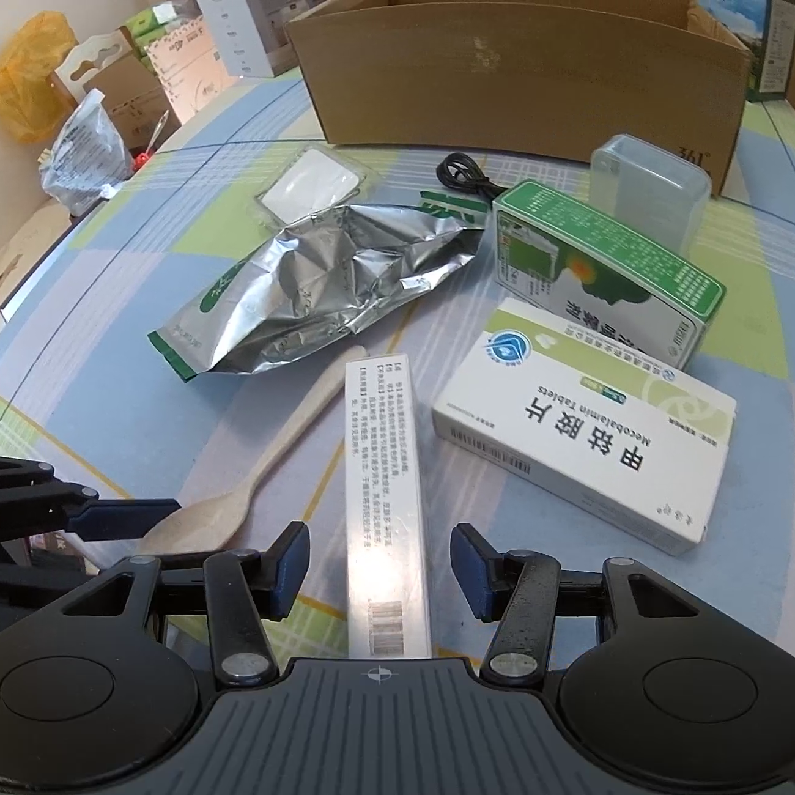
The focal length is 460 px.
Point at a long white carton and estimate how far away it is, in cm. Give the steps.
Location: (383, 490)
Opposite edges: (345, 509), (421, 505)
Apparent size = √((421 - 345)² + (509 - 505)²) = 76 px
True size ≈ 2.6 cm
Depth = focal length · true size / apparent size = 460 · 2.6 / 76 = 15.7 cm
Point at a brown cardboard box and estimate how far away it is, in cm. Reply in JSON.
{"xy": [521, 74], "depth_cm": 23.6}
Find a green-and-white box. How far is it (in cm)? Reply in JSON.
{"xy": [600, 276], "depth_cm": 17.6}
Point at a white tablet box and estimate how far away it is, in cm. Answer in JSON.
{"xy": [588, 428], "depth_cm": 16.6}
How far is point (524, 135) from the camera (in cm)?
28.4
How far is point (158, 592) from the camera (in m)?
0.077
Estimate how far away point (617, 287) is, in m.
0.172
